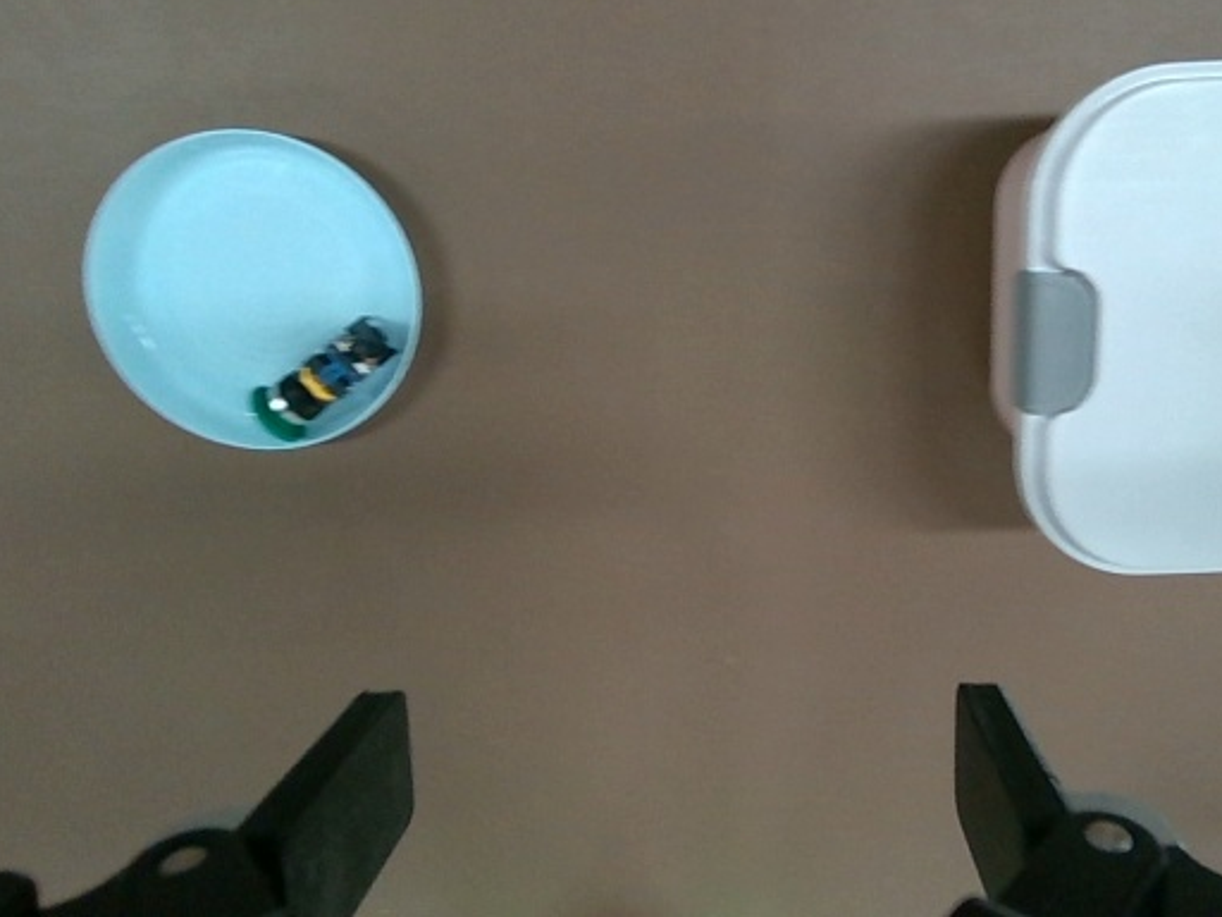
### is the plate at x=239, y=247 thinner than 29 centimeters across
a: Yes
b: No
a

